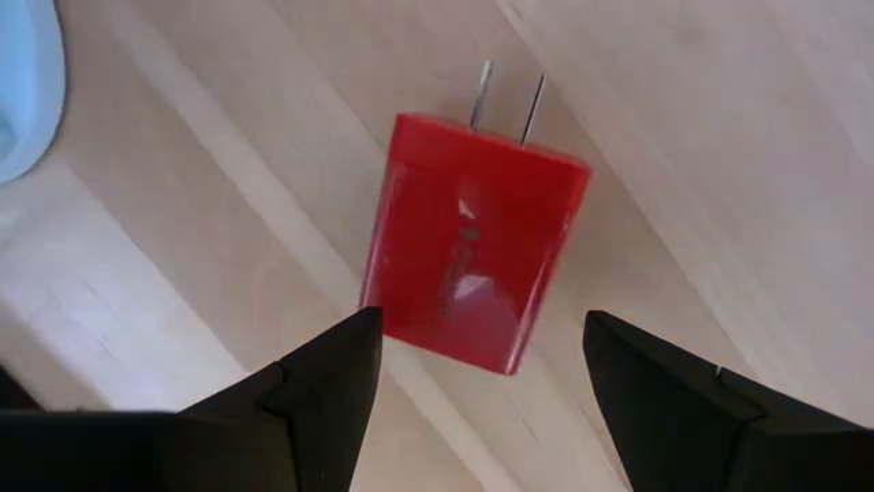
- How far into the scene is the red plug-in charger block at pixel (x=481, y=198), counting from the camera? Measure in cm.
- 10cm.
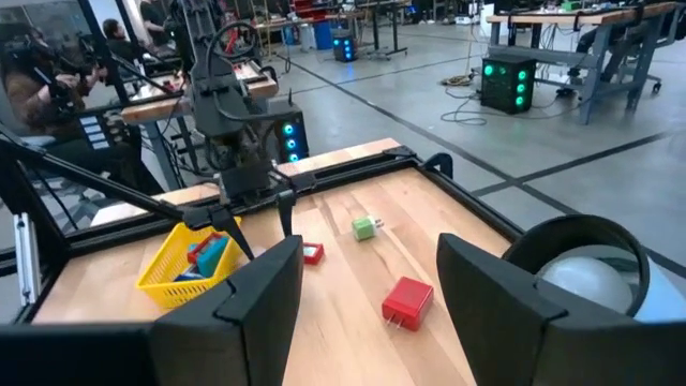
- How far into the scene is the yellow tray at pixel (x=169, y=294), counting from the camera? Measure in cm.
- 48cm.
